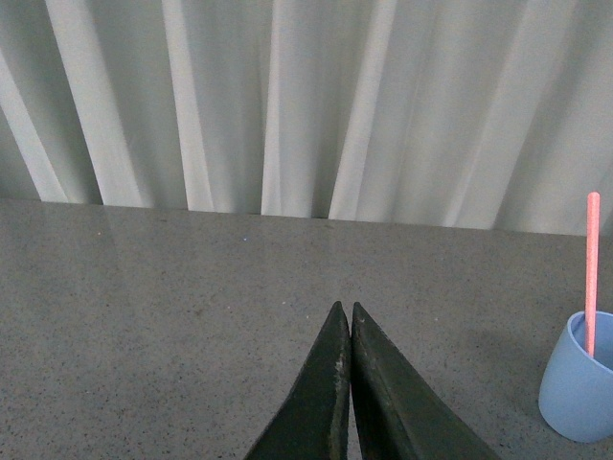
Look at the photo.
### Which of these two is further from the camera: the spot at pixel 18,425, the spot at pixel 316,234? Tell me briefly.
The spot at pixel 316,234, it's more distant.

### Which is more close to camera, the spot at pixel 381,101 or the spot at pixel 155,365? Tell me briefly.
The spot at pixel 155,365.

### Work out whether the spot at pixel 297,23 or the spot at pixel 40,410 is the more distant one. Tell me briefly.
Looks like the spot at pixel 297,23.

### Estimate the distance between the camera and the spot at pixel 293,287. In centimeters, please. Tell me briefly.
Its depth is about 51.6 centimeters.

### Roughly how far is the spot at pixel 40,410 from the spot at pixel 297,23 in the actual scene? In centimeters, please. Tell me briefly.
It comes to 50.7 centimeters.

